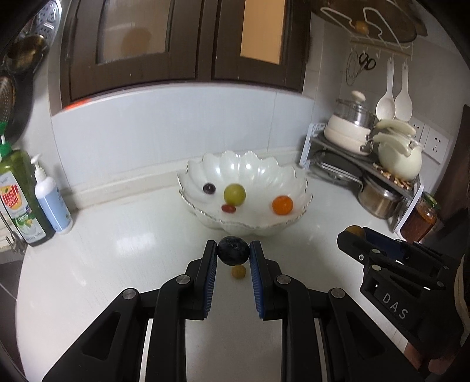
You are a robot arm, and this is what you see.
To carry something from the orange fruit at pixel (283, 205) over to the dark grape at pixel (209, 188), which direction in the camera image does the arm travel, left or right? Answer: left
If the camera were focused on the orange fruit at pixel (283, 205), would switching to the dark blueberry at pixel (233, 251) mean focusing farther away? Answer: no
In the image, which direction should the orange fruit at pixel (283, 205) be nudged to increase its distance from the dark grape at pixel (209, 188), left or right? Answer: right
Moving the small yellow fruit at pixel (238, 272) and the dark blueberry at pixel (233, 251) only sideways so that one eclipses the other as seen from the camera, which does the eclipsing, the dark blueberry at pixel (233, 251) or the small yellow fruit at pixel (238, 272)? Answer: the dark blueberry
